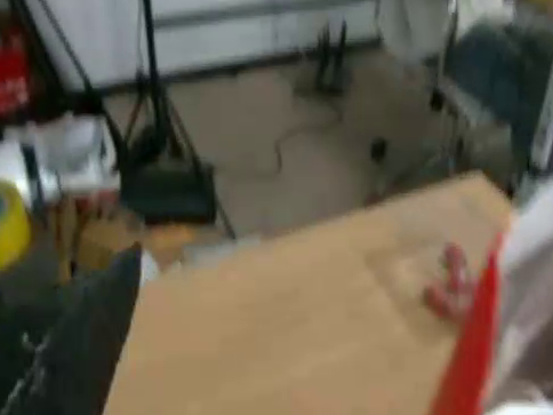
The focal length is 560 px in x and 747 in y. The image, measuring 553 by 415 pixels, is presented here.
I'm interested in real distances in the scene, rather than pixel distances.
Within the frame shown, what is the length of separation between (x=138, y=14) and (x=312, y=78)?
0.914 metres

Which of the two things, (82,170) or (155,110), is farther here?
(155,110)

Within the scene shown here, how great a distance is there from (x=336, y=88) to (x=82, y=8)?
1.223m

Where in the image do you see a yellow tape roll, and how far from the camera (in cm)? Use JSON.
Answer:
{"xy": [7, 237], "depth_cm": 83.9}

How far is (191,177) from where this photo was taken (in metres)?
2.079

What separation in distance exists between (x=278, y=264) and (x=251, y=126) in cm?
202.2

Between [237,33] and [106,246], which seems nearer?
[106,246]

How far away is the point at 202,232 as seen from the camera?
6.645 feet

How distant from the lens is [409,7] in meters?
1.921

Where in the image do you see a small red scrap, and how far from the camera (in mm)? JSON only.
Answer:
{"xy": [441, 300], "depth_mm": 612}

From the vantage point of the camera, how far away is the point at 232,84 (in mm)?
2943

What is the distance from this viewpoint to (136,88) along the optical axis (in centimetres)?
277.6

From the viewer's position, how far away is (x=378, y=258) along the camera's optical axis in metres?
0.672

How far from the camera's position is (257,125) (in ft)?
8.703

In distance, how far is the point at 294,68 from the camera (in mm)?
3109

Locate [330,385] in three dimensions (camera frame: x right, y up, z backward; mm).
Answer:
(54, -131, -534)

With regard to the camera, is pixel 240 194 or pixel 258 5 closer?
pixel 240 194

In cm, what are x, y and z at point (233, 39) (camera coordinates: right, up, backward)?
(-21.0, 63.0, -290.1)

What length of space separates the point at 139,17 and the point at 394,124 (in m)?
1.247
